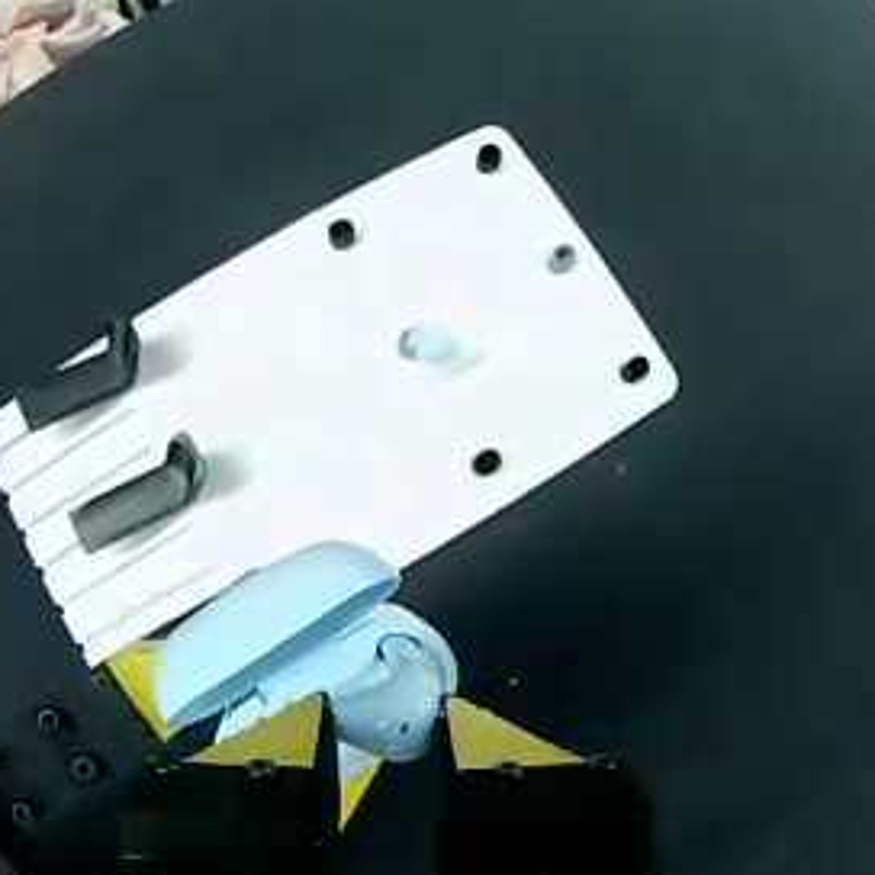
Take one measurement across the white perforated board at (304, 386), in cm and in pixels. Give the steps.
Physical size ≈ 15.7 cm
Edges: (232, 262), (408, 562)
Apparent size = √((408 - 232)² + (562 - 262)²) = 348 px
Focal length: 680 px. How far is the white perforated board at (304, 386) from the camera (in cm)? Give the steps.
Distance = focal length × physical size / apparent size = 680 × 15.7 / 348 = 30.7 cm
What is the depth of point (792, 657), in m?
0.285
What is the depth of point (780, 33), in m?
0.328
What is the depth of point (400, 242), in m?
0.301
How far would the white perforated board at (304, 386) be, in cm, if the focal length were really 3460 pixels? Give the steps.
Distance = focal length × physical size / apparent size = 3460 × 15.7 / 348 = 156.1 cm
